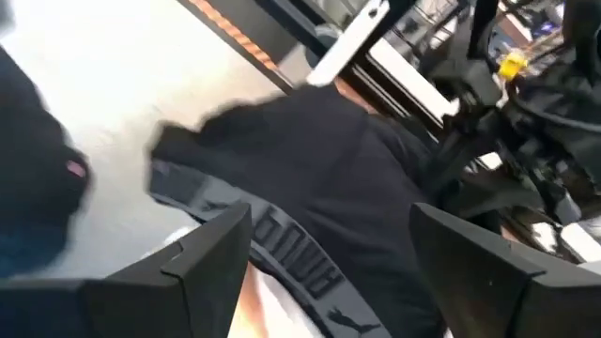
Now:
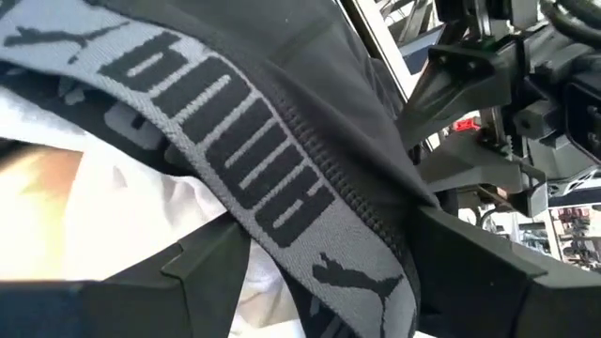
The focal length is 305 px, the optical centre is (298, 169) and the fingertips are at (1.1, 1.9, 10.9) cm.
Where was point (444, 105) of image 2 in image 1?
[456, 156]
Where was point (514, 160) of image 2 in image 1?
[531, 182]
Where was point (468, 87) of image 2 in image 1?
[467, 145]
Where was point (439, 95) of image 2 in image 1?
[452, 149]
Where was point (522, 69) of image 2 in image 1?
[507, 124]
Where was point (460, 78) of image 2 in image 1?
[464, 136]
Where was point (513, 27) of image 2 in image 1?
[485, 101]
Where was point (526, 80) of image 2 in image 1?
[515, 128]
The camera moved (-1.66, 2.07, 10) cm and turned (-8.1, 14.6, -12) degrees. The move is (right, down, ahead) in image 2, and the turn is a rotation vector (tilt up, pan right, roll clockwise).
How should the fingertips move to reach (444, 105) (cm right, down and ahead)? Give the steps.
Same point in image 1: (456, 156)
Lens distortion: small
Corrected for the turn = (456, 156) rotated by (8.1, -14.6, 12) degrees = (372, 138)
Disparity in x = 372 - 444 = -72 px
Pixels from centre = 372 - 298 = 74 px
Depth = (focal length · move right - pixels from centre · move ahead) / disparity = (305 · (-1.66) - 74 · 10) / (-72) = (-506.3 - 740) / (-72) = -1246.3 / (-72) = 17.3 cm
Right of the camera = (x - centre x) · depth / focal length = (444 - 298) · 17.3 / 305 = 8.3 cm
Down from the camera = (y - centre y) · depth / focal length = (105 - 169) · 17.3 / 305 = -3.6 cm
From the fingertips = (right, down, depth) - fingertips = (8.3, -3.6, 17.3) - (1.1, 1.9, 10.9) = (7.2, -5.5, 6.4) cm
Would the fingertips close on that exact spot? no
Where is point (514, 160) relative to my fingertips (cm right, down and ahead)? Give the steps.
Same point in image 1: (531, 182)
Lens distortion: small
Corrected for the turn = (531, 182) rotated by (8.1, -14.6, 12) degrees = (423, 174)
Disparity in x = 423 - 514 = -91 px
Pixels from centre = 423 - 298 = 125 px
Depth = (focal length · move right - pixels from centre · move ahead) / disparity = (305 · (-1.66) - 125 · 10) / (-91) = (-506.3 - 1250) / (-91) = -1756.3 / (-91) = 19.3 cm
Right of the camera = (x - centre x) · depth / focal length = (514 - 298) · 19.3 / 305 = 13.7 cm
Down from the camera = (y - centre y) · depth / focal length = (160 - 169) · 19.3 / 305 = -0.6 cm
From the fingertips = (right, down, depth) - fingertips = (13.7, -0.6, 19.3) - (1.1, 1.9, 10.9) = (12.6, -2.5, 8.4) cm
Would the fingertips close on that exact spot? no
